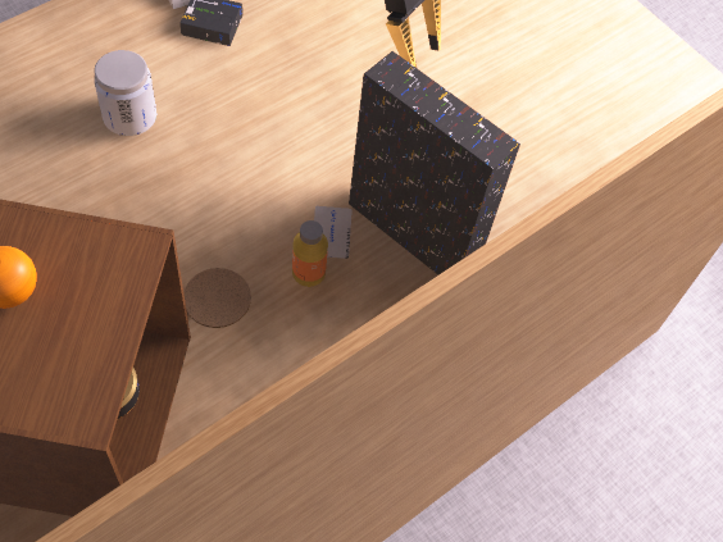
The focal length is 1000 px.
Query: Of the box at (212, 19) and the bottle at (309, 254), which is a longer way from the camera?
Result: the box
Query: Using depth, how far is the bottle at (309, 254) from the surface at (381, 522)? Roughly is fine.
Result: 0.6 m
Query: Tell me the distance from the viewpoint to the card at (335, 229). Roughly is fine.
Result: 1.5 m
Query: Along the optical axis, what's the offset from the surface at (407, 235) to the surface at (655, 329)? Roughly is fine.
Result: 0.8 m
